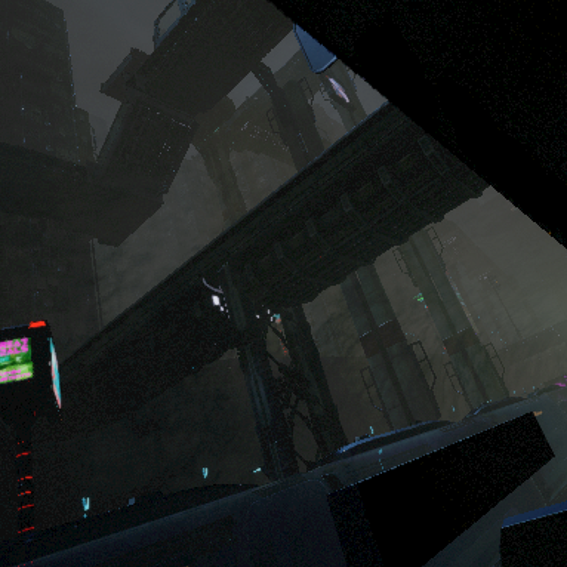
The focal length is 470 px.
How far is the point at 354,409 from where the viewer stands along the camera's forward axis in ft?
132

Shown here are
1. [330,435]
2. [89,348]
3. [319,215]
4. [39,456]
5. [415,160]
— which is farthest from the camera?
[39,456]

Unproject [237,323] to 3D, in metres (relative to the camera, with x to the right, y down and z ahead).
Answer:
(-1.43, 1.23, 15.86)

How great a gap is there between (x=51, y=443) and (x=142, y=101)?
20593 millimetres

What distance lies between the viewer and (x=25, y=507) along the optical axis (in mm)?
10175

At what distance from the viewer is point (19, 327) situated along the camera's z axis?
10.5 meters

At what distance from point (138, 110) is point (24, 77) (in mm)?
21689

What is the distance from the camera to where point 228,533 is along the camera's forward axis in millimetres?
25253

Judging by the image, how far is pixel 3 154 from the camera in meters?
28.6

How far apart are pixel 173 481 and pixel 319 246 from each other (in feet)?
59.4

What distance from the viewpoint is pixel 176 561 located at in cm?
573

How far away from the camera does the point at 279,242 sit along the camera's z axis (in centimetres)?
1437

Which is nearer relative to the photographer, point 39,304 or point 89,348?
point 89,348

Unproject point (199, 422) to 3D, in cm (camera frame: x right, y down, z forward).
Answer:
(-470, 782, 2886)

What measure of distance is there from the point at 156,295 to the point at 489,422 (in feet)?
38.6

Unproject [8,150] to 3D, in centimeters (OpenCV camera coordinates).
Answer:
(-1604, -795, 2872)

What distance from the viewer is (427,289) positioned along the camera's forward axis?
3293 cm

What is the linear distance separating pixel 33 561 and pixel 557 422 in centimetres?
2074

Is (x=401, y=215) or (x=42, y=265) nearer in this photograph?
(x=401, y=215)

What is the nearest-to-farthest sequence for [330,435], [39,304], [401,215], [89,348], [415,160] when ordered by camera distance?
[415,160]
[401,215]
[330,435]
[89,348]
[39,304]

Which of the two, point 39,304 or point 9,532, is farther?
point 39,304

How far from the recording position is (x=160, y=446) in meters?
26.5

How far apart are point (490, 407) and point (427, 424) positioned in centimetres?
520
